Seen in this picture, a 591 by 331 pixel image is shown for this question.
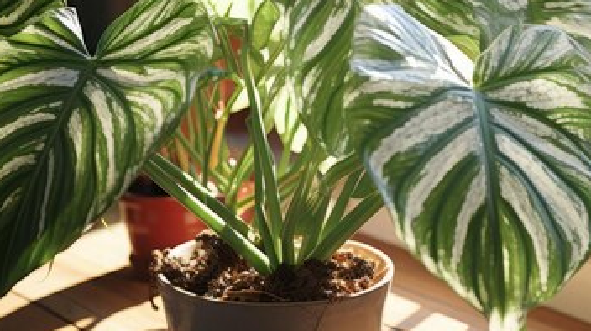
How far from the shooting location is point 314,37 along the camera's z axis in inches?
37.9

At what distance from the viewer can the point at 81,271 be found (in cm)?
172

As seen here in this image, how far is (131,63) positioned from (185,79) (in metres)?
0.06

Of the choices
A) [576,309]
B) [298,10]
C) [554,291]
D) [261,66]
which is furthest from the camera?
[576,309]

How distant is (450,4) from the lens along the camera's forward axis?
1.07 m

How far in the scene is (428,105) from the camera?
0.78m

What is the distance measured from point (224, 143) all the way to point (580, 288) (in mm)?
541

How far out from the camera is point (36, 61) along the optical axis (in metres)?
0.93

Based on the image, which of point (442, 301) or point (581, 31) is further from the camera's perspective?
point (442, 301)

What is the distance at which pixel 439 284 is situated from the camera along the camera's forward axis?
1661 mm

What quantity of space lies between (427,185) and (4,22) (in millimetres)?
531

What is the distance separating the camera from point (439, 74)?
32.4 inches

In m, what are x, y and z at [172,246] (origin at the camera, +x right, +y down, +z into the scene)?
(-0.18, 0.12, 1.61)

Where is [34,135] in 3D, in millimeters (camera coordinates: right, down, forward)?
(-204, -24, 873)

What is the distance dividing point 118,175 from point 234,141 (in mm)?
1459

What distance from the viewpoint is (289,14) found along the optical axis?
0.97m

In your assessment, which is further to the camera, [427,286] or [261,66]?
[427,286]

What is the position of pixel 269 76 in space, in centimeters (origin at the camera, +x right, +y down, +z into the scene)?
(-3, -10, 120)

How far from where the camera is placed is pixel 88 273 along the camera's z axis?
1.71 m

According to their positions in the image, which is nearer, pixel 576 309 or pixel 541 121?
pixel 541 121

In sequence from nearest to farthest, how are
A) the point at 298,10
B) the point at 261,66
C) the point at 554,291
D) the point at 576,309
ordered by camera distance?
1. the point at 554,291
2. the point at 298,10
3. the point at 261,66
4. the point at 576,309

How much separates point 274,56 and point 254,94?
0.05 metres

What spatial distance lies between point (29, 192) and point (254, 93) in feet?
1.08
